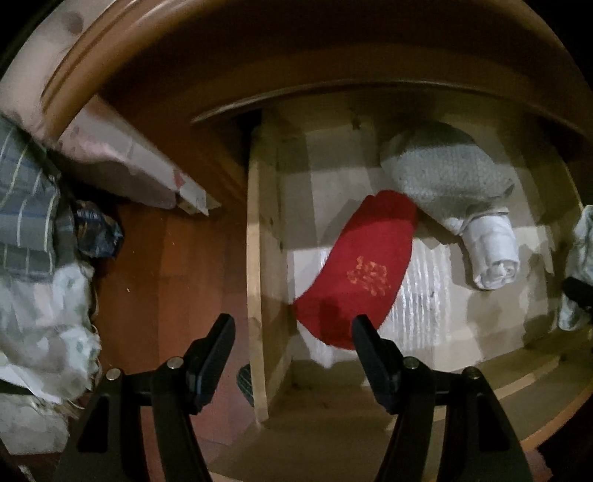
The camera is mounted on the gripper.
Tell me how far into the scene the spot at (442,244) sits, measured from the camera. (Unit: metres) 0.184 m.
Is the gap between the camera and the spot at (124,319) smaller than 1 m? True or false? True.
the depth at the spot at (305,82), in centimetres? 9.1 cm.
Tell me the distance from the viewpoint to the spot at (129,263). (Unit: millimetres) 642 mm.
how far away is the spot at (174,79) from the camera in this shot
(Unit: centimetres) 7.4 cm.
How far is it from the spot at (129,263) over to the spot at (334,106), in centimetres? 77.7 cm.
